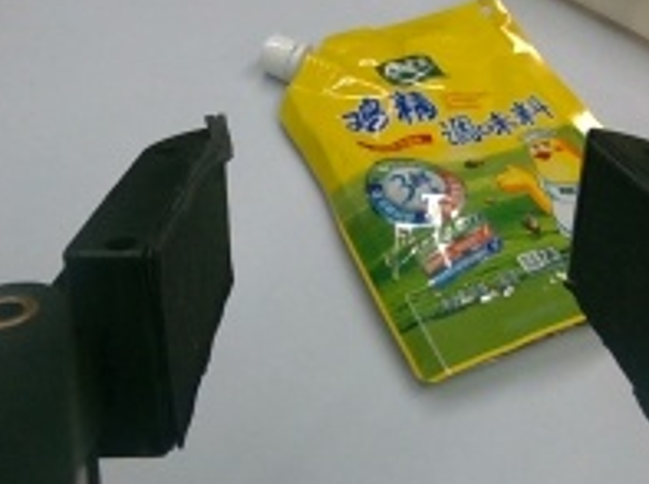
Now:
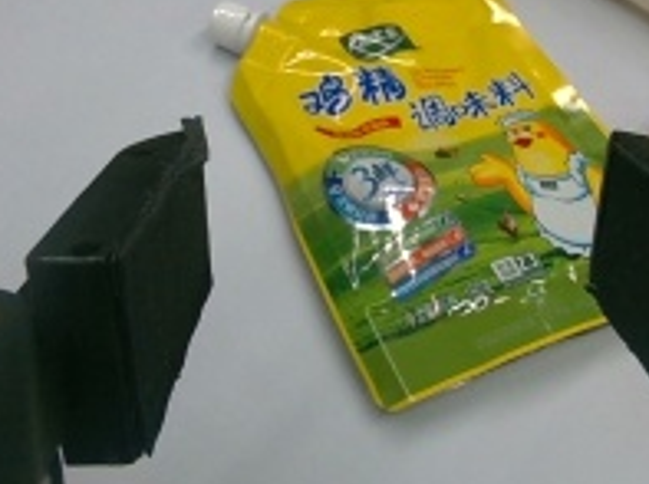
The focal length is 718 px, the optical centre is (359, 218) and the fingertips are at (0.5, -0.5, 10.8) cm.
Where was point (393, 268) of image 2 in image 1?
[430, 260]
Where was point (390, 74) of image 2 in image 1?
[422, 97]
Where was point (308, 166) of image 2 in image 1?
[351, 175]
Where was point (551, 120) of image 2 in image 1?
[568, 136]
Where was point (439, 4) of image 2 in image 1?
[465, 38]
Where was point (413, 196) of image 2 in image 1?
[446, 200]
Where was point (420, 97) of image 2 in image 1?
[449, 117]
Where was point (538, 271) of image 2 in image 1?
[559, 263]
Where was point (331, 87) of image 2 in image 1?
[369, 108]
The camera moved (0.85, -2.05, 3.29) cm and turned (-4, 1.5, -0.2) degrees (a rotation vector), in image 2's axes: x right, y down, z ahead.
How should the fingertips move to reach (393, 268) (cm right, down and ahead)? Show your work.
In image 1: (430, 260)
Lens distortion: small
Corrected for the turn = (430, 260) rotated by (4, -1.5, 0.2) degrees = (411, 210)
Parallax in y = 210 − 268 = -58 px
Pixels from centre = 210 − 218 = -8 px
Depth = (focal length × move down − pixels from centre × move ahead) ÷ parallax = (718 × (-2.05) − (-8) × 3.29) ÷ (-58) = (-1471.9 − (-26.32)) ÷ (-58) = -1445.58 ÷ (-58) = 24.9 cm
Right of the camera = (x − centre x) × depth ÷ focal length = (393 − 359) × 24.9 ÷ 718 = 1.2 cm
Down from the camera = (y − centre y) × depth ÷ focal length = (268 − 218) × 24.9 ÷ 718 = 1.7 cm
From the fingertips = (right, down, depth) − fingertips = (1.2, 1.7, 24.9) − (0.5, -0.5, 10.8) = (0.7, 2.2, 14.1) cm
Between the fingers? no
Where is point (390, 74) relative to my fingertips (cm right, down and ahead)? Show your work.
In image 1: (422, 97)
Lens distortion: small
Corrected for the turn = (422, 97) rotated by (4, -1.5, 0.2) degrees = (404, 45)
Parallax in y = 45 − 74 = -29 px
Pixels from centre = 45 − 218 = -173 px
Depth = (focal length × move down − pixels from centre × move ahead) ÷ parallax = (718 × (-2.05) − (-173) × 3.29) ÷ (-29) = (-1471.9 − (-569.17)) ÷ (-29) = -902.73 ÷ (-29) = 31.1 cm
Right of the camera = (x − centre x) × depth ÷ focal length = (390 − 359) × 31.1 ÷ 718 = 1.3 cm
Down from the camera = (y − centre y) × depth ÷ focal length = (74 − 218) × 31.1 ÷ 718 = -6.2 cm
From the fingertips = (right, down, depth) − fingertips = (1.3, -6.2, 31.1) − (0.5, -0.5, 10.8) = (0.8, -5.7, 20.3) cm
Between the fingers? no
